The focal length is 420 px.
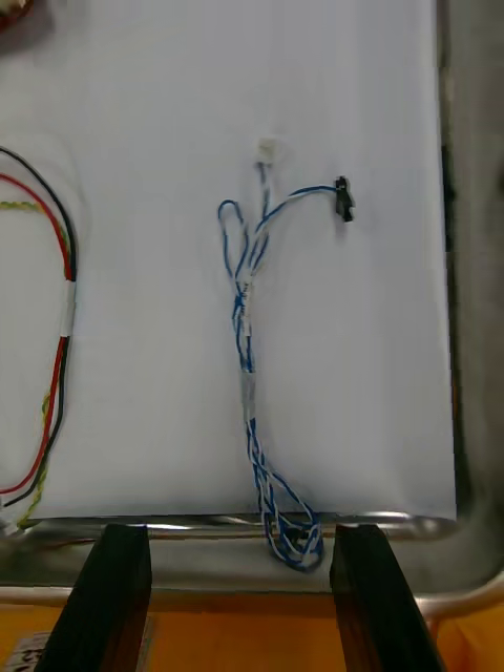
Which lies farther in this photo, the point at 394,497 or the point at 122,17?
the point at 394,497

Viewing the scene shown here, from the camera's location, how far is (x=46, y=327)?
180 millimetres

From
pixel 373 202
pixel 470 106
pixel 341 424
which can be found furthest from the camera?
pixel 341 424

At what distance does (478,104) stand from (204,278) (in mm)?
105

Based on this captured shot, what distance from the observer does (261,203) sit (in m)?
0.151

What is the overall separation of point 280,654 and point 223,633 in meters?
0.028

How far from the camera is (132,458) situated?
189 millimetres

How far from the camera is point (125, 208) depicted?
16.0 centimetres

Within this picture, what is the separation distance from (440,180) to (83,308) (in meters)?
0.145

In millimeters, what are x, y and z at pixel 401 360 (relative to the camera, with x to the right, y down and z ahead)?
(61, 10, 158)

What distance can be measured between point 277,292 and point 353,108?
68 mm

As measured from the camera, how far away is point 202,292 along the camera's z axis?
16.3 centimetres

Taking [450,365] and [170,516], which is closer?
[450,365]

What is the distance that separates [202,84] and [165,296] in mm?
78

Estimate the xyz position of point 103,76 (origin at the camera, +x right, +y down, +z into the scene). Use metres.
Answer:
(-0.051, -0.094, 0.149)

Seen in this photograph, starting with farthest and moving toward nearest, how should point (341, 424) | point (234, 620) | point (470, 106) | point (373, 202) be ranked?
point (234, 620)
point (341, 424)
point (373, 202)
point (470, 106)

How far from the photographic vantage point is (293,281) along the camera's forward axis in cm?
15.7

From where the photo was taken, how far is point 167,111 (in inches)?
5.84

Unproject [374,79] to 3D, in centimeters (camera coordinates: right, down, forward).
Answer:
(4.3, -8.5, 13.6)

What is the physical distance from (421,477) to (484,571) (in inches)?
1.46

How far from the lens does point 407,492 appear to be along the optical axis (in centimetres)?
17.1

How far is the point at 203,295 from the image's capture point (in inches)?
6.45

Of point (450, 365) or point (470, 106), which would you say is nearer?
point (470, 106)
